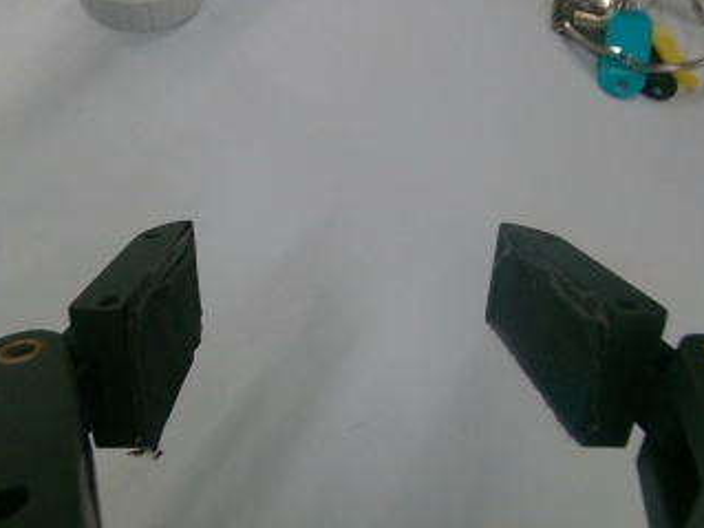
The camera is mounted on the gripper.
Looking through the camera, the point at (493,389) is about 176 millimetres away.
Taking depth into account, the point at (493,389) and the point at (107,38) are 226 millimetres apart.
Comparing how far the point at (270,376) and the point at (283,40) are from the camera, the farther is the point at (283,40).
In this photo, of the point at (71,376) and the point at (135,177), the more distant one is the point at (135,177).
